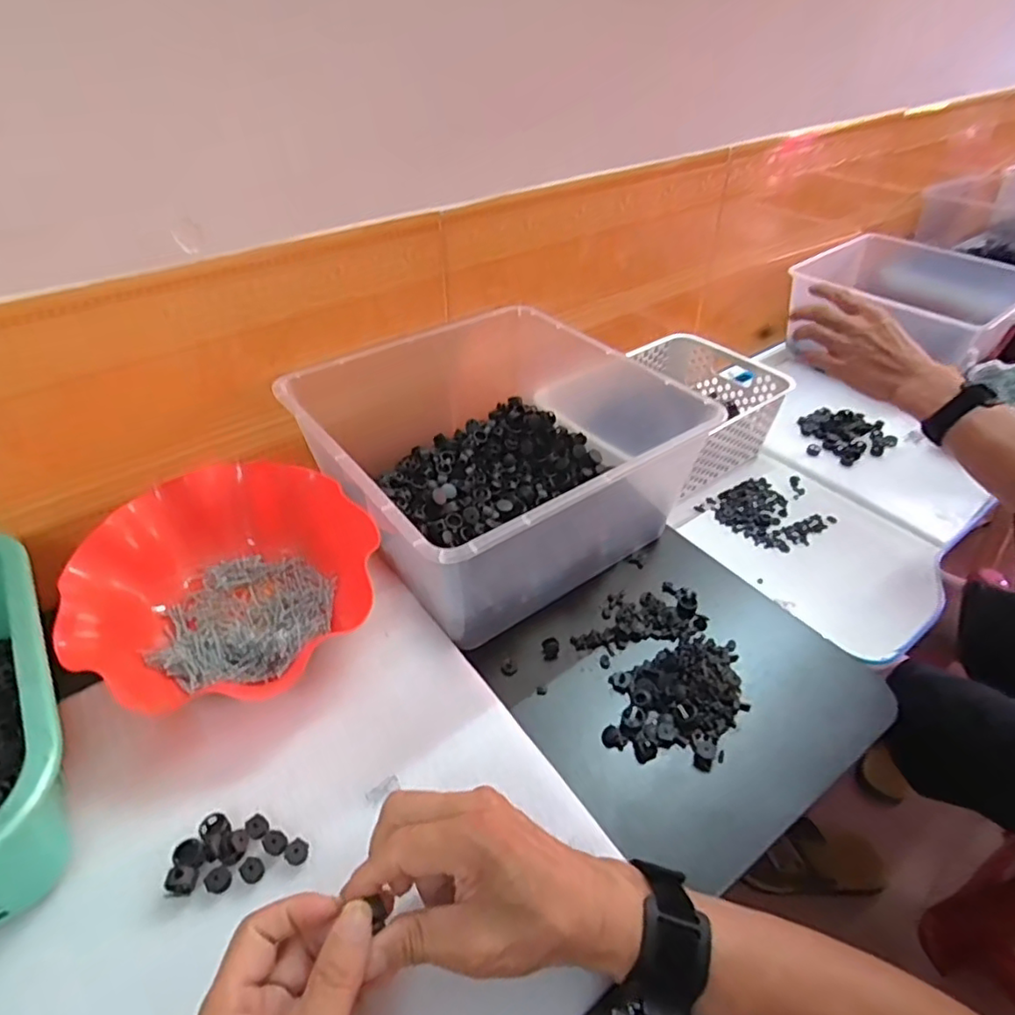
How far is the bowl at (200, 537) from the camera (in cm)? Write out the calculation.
Endpoints: (57, 588), (372, 588)
Actual size ≈ 25.4 cm
Size in the image = 372 − 57 = 315 px
Focal length ≈ 620 px
Depth = focal length × actual size / size in the image = 620 × 25.4 / 315 = 50.0 cm
